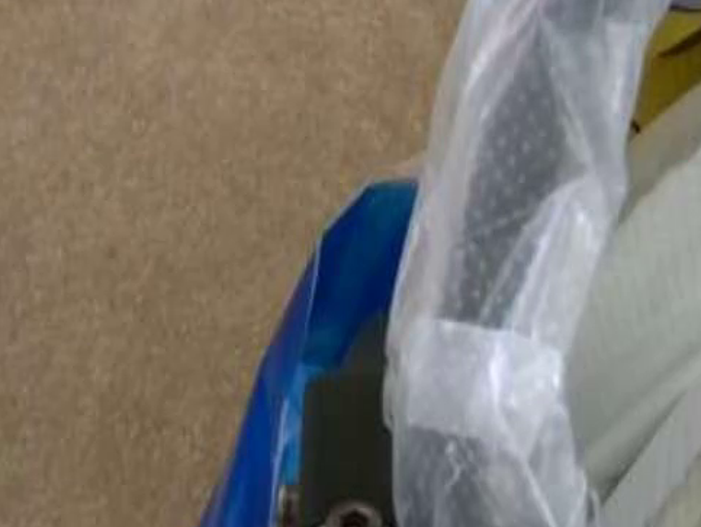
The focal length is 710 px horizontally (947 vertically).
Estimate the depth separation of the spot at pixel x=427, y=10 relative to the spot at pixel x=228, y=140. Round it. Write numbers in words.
Nine centimetres
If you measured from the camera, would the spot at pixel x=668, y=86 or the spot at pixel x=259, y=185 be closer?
The spot at pixel x=668, y=86
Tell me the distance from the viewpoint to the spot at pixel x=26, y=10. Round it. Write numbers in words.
Fifty centimetres
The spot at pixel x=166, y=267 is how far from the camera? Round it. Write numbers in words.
Forty-five centimetres
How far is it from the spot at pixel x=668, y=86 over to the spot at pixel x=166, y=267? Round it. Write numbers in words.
Thirty-four centimetres
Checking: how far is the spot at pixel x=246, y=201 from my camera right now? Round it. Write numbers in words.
Forty-eight centimetres
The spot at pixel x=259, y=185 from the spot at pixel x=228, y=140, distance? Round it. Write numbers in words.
Three centimetres
